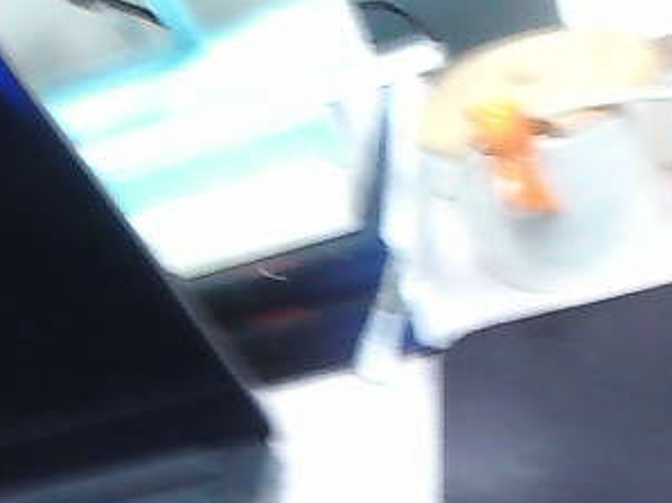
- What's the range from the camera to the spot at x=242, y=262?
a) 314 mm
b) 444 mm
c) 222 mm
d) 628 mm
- b
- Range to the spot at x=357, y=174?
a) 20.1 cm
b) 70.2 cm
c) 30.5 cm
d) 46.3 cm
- d
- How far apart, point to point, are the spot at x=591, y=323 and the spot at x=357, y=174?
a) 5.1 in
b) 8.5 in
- a
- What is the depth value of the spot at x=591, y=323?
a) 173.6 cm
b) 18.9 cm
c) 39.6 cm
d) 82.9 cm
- c
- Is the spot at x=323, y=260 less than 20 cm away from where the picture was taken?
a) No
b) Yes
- a
